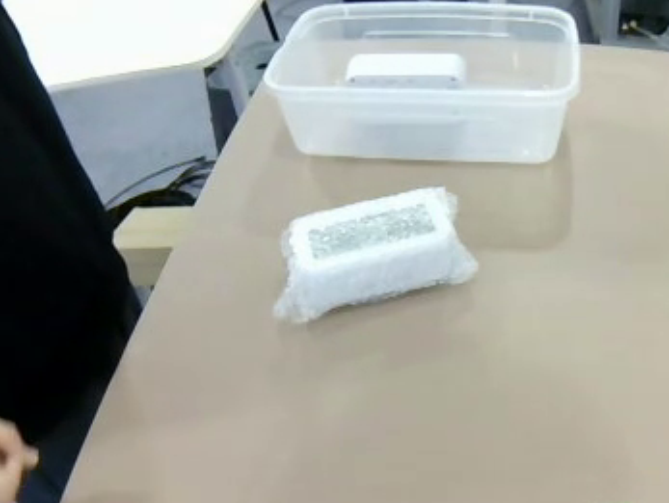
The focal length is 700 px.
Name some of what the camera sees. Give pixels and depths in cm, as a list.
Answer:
- clock [403, 68]: 77.0 cm

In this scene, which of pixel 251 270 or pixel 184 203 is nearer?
pixel 251 270

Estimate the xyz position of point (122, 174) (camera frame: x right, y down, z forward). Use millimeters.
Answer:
(-772, -292, 2479)

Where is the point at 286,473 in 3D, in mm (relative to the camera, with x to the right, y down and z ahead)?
(-38, 167, 512)

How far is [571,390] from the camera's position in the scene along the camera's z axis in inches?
20.70

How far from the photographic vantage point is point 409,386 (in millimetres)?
553

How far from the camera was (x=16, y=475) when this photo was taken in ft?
1.470

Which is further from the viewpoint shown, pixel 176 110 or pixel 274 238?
pixel 176 110

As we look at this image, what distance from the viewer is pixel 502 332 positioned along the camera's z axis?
0.578m

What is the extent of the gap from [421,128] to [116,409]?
0.408 metres

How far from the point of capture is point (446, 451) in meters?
0.505

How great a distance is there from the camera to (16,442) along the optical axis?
469 mm

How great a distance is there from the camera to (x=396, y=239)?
598 mm

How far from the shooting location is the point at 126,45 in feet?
3.701

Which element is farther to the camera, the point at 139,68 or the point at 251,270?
the point at 139,68

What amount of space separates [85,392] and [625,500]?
58.1 centimetres

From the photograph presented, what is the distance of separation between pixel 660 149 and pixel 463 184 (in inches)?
9.26

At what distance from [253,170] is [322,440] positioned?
367 millimetres
